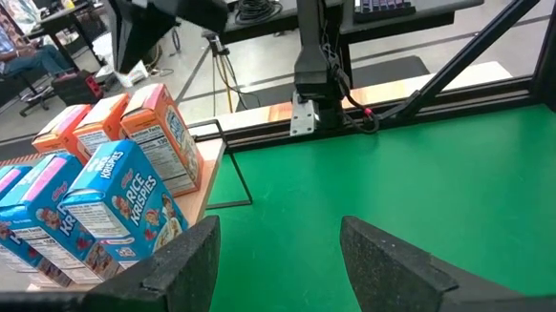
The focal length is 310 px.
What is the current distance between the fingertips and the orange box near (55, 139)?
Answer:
About 34.5 centimetres.
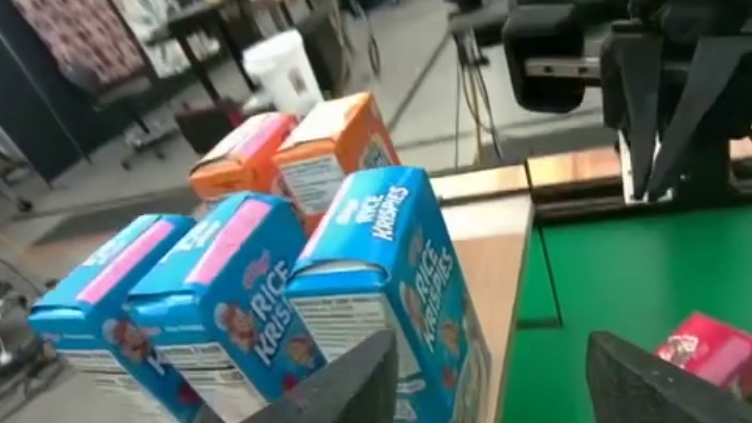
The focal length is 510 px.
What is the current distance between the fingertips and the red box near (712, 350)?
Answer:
About 20.7 centimetres.
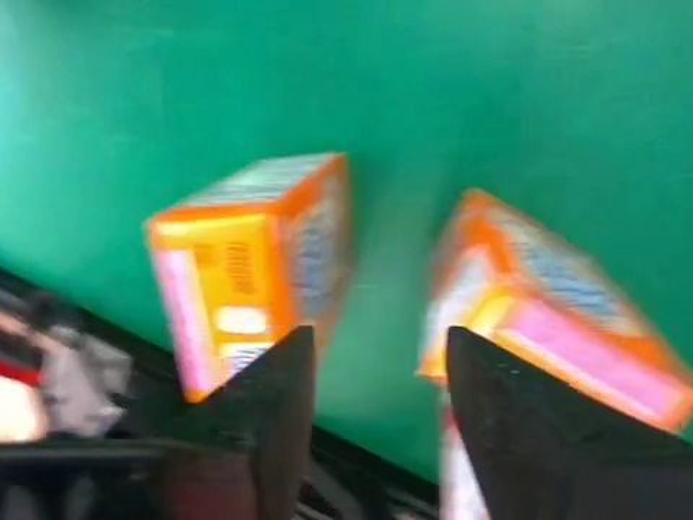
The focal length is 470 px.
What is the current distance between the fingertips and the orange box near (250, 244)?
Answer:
About 5.4 centimetres.
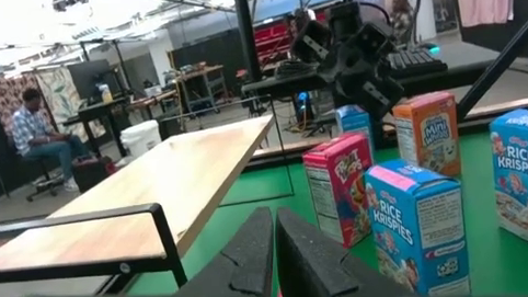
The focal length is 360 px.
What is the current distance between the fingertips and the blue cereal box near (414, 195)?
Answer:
About 20.3 centimetres.
